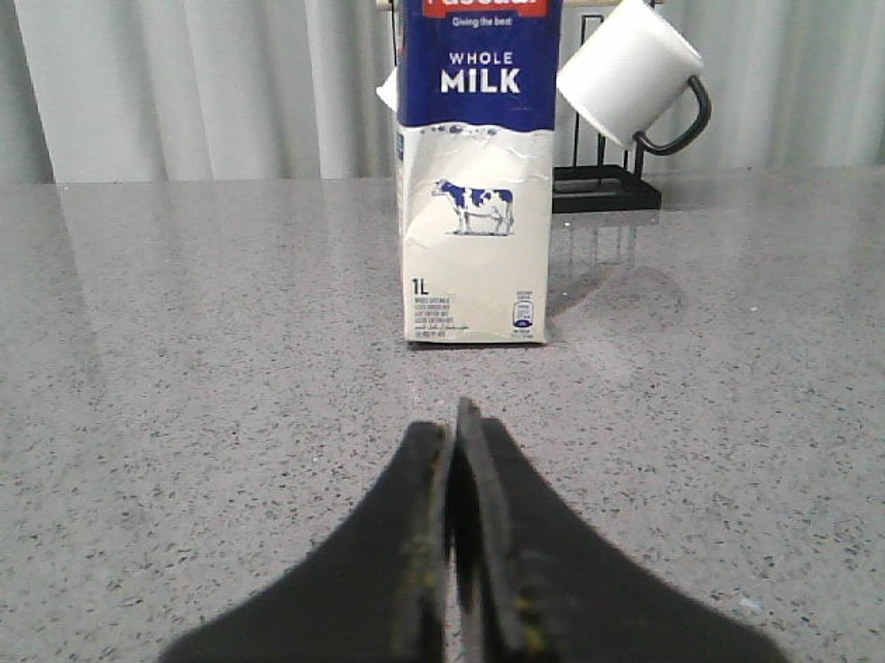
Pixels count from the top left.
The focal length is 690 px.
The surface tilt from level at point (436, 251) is 88 degrees.
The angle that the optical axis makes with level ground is 25 degrees.
